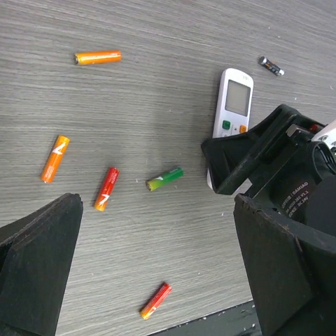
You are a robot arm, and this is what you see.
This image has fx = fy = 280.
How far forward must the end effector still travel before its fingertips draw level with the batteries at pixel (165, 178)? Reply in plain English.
The remaining forward travel before the fingers are even with the batteries at pixel (165, 178) is 98 millimetres.
